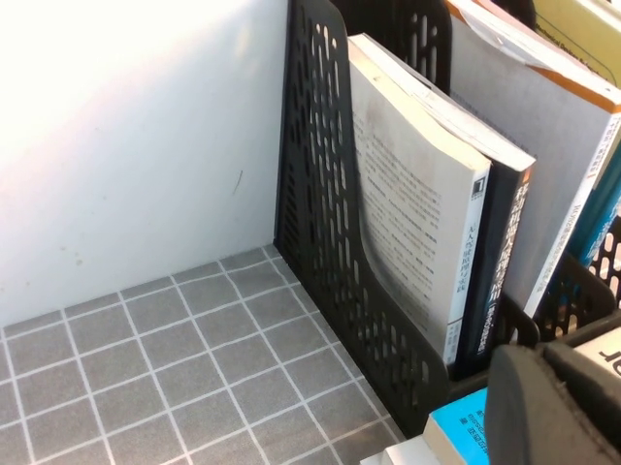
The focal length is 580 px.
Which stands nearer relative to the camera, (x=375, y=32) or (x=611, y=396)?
(x=611, y=396)

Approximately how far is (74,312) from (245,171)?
0.671ft

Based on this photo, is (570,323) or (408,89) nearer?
(408,89)

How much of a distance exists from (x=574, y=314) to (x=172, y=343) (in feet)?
1.152

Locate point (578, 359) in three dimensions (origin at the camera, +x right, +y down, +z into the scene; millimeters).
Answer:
(47, 21, 102)

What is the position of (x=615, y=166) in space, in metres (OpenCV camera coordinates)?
(0.230, -0.055, 0.441)

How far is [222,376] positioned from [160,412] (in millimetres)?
59

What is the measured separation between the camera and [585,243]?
0.490 m

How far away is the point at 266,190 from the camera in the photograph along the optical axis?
578 mm

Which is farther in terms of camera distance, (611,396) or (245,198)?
(245,198)

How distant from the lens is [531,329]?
0.436 metres

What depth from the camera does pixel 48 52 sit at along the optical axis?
0.397 meters

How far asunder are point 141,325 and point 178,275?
0.069 metres

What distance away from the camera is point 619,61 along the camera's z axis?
1.412 ft

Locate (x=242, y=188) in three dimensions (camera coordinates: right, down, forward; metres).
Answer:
(-0.062, -0.050, 0.561)

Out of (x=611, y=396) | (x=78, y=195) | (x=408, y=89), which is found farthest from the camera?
(x=78, y=195)

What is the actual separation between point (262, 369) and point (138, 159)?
20.8 cm

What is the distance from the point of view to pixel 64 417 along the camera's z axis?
1.525 feet

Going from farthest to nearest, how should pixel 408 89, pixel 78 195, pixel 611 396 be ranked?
pixel 78 195 → pixel 408 89 → pixel 611 396

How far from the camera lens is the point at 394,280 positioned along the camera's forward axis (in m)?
0.439

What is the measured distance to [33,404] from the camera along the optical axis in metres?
0.471

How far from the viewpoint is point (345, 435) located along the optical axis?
469 mm

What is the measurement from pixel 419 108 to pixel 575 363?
27.3 cm
